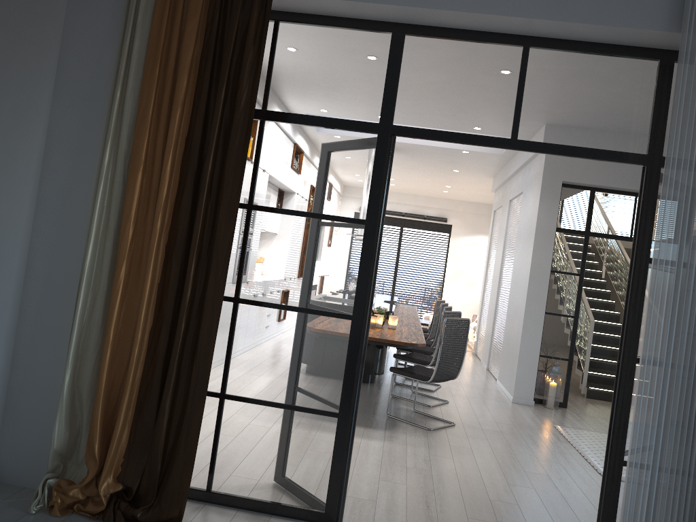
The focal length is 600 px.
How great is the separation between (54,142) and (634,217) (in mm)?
6492

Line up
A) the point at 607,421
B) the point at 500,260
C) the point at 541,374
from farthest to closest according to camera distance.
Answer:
1. the point at 500,260
2. the point at 541,374
3. the point at 607,421

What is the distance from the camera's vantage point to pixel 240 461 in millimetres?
3242

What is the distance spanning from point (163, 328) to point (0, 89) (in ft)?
4.42

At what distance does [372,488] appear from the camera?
149 inches

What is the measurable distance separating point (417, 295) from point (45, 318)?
43.7ft

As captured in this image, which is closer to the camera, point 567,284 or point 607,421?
point 607,421

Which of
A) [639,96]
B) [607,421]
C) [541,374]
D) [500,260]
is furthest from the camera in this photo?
[500,260]

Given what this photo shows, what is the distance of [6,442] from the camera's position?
3144 mm

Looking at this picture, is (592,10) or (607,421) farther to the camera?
(607,421)

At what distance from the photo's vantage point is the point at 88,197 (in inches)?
124

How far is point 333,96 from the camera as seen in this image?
3272 mm

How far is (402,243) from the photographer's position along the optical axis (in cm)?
1593

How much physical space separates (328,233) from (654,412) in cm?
180

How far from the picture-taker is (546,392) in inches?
282

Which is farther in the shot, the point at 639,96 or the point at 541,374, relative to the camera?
the point at 541,374

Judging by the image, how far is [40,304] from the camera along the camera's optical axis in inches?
124

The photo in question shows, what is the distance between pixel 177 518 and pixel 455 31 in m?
2.81

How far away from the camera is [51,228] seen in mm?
3167

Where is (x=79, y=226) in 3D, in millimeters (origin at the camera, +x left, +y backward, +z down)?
(1403, -3152, -97)

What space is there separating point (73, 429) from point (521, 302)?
5.66 metres

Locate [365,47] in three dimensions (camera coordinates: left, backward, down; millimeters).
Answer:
(-94, -3266, -1073)

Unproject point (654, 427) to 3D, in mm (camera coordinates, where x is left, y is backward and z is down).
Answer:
(-1415, -2784, 841)
